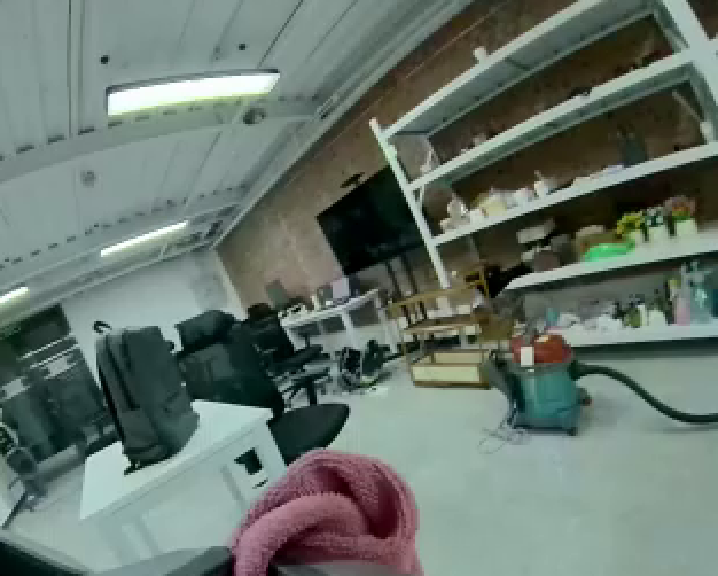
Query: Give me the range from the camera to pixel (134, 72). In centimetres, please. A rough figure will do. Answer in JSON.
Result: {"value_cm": 200}
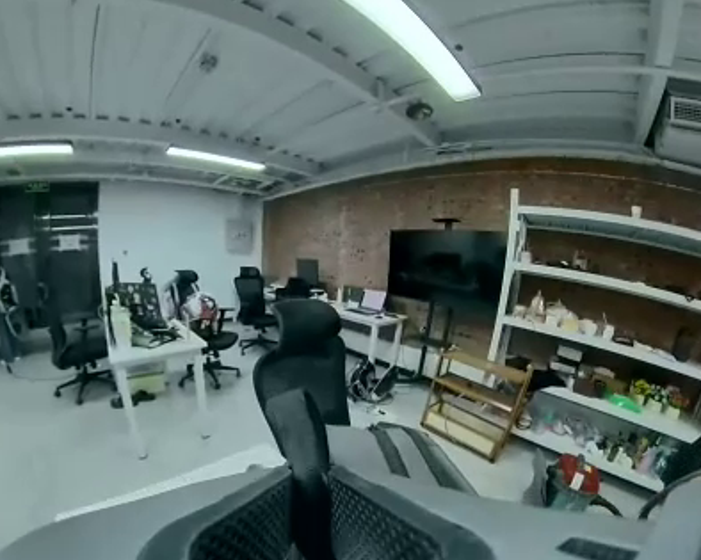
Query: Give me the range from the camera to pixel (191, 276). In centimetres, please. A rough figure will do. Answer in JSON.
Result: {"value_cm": 260}
